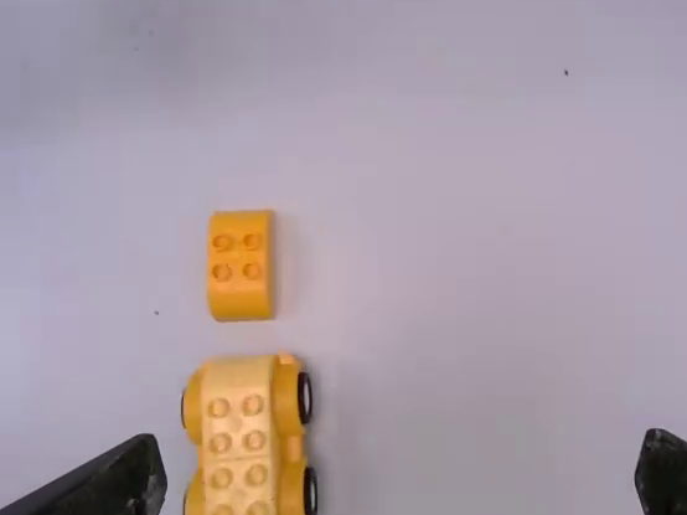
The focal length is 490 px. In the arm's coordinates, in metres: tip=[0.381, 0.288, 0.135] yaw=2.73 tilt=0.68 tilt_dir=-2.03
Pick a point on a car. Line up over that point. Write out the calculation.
Car: pixel (242, 457)
Where the gripper would land: (391, 419)
Gap right in the picture ≈ -0.067 m
Gap up in the picture ≈ -0.015 m
Picture right, in the arm's axes = (cos(yaw), sin(yaw)) = (cos(2.73), sin(2.73)) = (-0.916, 0.400)
Picture up, in the arm's axes = (-sin(yaw), cos(yaw)) = (-0.400, -0.916)
Move = gap right × picture right + gap up × picture up = -0.067 × (-0.916, 0.400) + (-0.015) × (-0.400, -0.916) = (0.067, -0.013) m
Target = tip + move = (0.381, 0.288) + (0.067, -0.013) = (0.448, 0.275) m
Distance to move = √(0.067² + (-0.013)²) = 0.068 m
Lined up before moving (within 0.02 m)? 0.068 ≥ 0.02, so no
